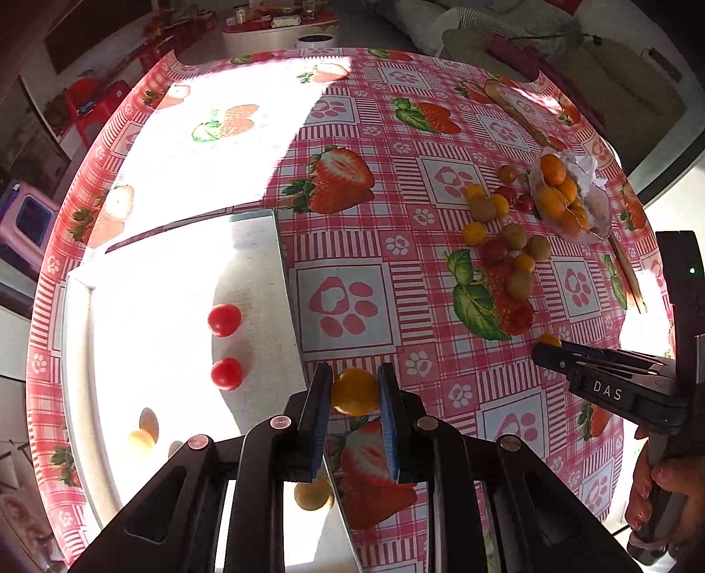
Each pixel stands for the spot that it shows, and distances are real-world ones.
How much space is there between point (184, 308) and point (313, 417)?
0.151 metres

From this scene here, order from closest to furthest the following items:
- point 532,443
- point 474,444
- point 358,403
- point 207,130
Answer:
point 474,444
point 358,403
point 532,443
point 207,130

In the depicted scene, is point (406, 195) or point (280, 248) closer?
point (280, 248)

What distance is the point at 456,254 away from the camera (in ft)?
0.713

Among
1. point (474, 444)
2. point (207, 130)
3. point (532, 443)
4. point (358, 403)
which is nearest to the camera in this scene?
point (474, 444)

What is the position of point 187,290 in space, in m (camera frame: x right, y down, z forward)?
(-0.129, -0.008, 0.180)

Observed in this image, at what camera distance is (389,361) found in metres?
0.185

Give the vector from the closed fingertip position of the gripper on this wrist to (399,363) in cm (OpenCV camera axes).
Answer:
(3.1, 0.9, 5.4)

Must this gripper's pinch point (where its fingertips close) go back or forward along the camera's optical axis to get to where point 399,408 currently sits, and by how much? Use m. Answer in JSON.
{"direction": "back", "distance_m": 0.044}

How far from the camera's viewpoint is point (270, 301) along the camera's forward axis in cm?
18.6

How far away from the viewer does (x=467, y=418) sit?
0.176m

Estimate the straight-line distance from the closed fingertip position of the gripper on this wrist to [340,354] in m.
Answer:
0.053

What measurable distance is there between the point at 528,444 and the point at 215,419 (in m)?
0.244

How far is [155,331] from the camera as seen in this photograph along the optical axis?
0.167 meters

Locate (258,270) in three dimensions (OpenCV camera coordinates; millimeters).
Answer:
(-71, -22, 191)

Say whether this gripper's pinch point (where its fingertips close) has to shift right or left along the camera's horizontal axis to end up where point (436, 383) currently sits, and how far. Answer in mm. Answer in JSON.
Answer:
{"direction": "right", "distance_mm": 59}

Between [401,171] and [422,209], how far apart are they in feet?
0.159

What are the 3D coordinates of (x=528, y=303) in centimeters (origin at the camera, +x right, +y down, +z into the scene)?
(15.5, 0.3, 20.9)

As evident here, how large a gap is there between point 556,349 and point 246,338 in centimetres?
22.7

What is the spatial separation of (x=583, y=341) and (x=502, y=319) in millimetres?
116

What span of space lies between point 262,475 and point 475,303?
19.6 cm

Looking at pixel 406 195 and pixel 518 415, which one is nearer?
pixel 518 415

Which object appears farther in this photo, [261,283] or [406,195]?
[406,195]

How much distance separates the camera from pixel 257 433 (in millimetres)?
72

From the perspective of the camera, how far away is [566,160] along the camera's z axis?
234 millimetres

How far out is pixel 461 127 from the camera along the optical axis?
0.285 m

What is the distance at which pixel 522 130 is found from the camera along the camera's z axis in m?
0.313
